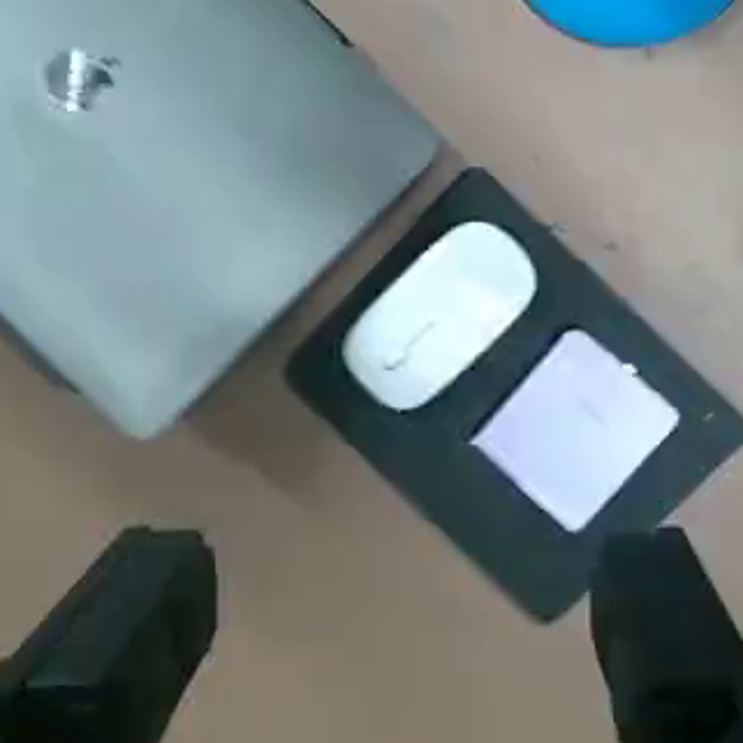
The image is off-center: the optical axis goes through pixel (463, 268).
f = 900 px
position of the white mouse wrt camera, x right, y down, z forward, units mm? 5, 6, 461
Locate the grey laptop in 3D relative to the camera. Output x, y, z in mm, where the axes are x right, y down, z forward. -223, -120, 439
